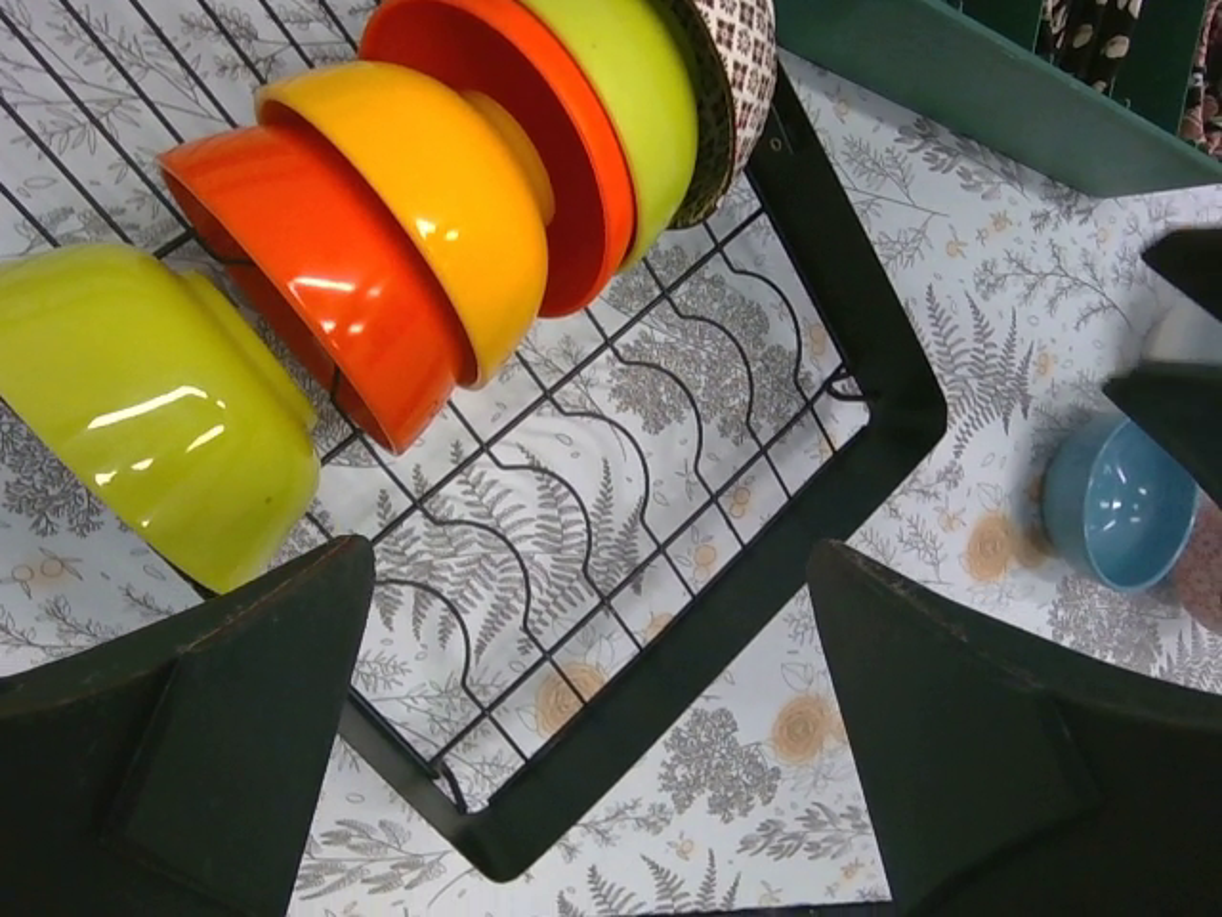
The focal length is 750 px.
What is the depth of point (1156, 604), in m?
0.554
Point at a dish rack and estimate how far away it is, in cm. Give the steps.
Pixel: (503, 816)
Edge pixels: (370, 647), (906, 315)
Span in pixels = √((906 - 370)² + (647 - 315)²) = 630 px
Real span ≈ 27.8 cm
Distance = focal length × real span / span in pixels = 750 × 27.8 / 630 = 33.1 cm
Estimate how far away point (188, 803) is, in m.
0.084
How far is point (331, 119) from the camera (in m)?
0.195
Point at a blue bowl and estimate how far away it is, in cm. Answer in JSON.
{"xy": [1117, 495], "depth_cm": 49.7}
